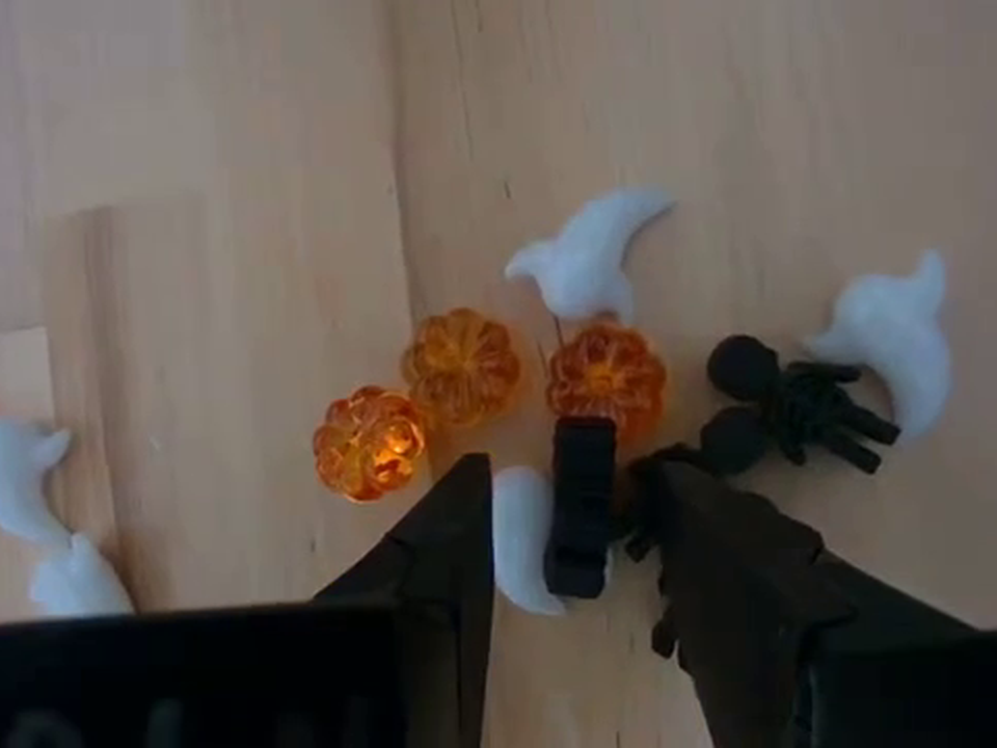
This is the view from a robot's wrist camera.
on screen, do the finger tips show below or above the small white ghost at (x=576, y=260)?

below

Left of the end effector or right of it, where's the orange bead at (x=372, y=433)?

left

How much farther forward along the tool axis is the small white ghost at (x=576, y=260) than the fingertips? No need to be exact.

about 0.03 m

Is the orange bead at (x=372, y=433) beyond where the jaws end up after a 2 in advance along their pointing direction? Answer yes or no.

no

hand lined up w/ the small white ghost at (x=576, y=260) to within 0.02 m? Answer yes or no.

no

